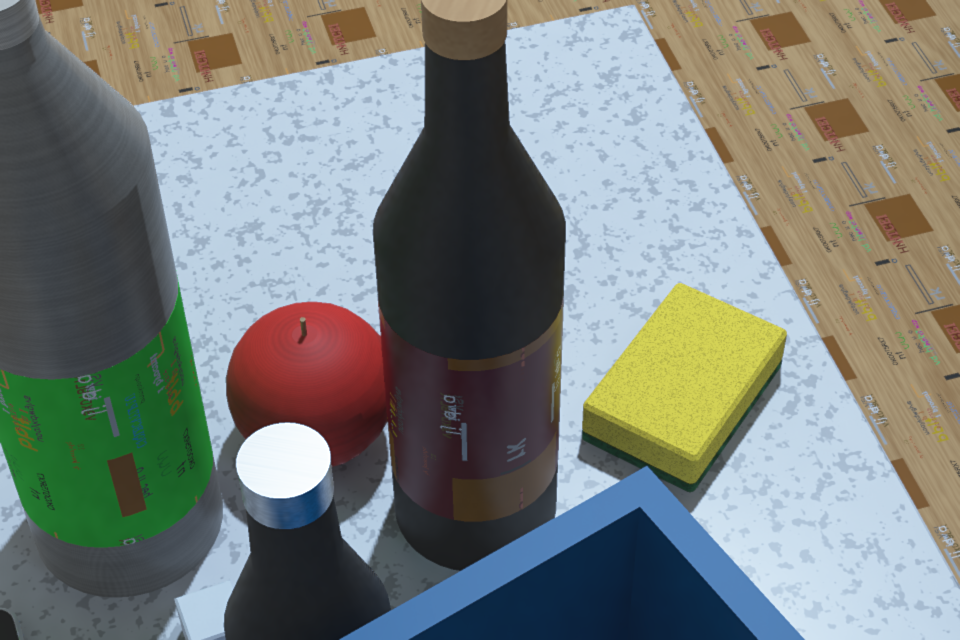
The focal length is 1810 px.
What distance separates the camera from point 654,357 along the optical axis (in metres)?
0.87

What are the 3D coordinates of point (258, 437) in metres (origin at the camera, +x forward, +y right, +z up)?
(0.587, -0.072, -0.038)

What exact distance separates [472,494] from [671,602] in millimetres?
148

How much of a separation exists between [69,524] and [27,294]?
0.15m

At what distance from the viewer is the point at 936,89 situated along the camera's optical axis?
1936mm

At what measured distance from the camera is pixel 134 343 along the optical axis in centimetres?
70.8

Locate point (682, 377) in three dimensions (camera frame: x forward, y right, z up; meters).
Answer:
(0.865, 0.097, -0.027)

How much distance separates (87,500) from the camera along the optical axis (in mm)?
763

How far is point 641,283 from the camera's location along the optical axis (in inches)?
37.12

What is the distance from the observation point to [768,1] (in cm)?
203.7

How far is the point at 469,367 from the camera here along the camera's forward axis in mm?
717

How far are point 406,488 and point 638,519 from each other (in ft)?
0.59

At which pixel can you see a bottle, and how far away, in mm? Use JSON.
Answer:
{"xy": [470, 305], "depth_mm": 690}

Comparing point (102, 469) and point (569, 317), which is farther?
point (569, 317)

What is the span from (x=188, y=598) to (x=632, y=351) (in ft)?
0.80

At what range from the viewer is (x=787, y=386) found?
89.6 cm

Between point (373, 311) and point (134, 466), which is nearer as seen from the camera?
point (134, 466)

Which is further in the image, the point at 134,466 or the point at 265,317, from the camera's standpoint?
the point at 265,317
